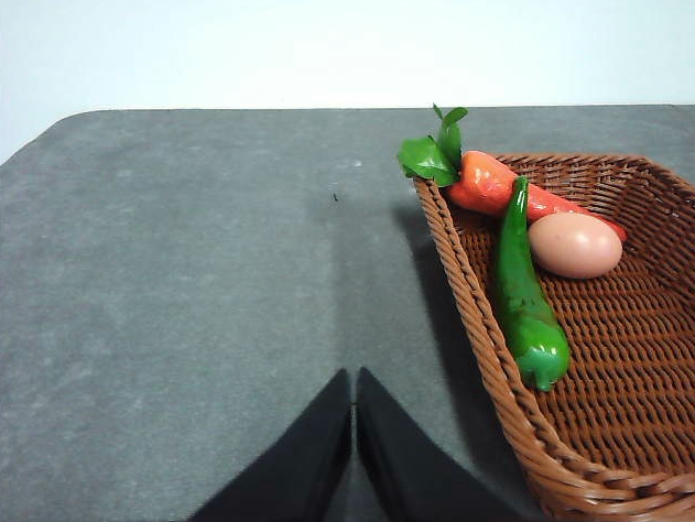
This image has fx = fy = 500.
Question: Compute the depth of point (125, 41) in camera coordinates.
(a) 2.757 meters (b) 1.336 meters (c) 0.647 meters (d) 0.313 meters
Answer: c

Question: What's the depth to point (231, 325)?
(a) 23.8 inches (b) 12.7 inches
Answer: b

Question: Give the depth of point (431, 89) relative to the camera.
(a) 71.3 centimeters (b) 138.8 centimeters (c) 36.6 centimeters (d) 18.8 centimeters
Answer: a

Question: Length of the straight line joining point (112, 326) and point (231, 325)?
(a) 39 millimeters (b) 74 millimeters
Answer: b

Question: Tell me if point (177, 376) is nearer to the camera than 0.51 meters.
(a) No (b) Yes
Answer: b

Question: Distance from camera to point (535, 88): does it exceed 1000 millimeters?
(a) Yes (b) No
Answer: b

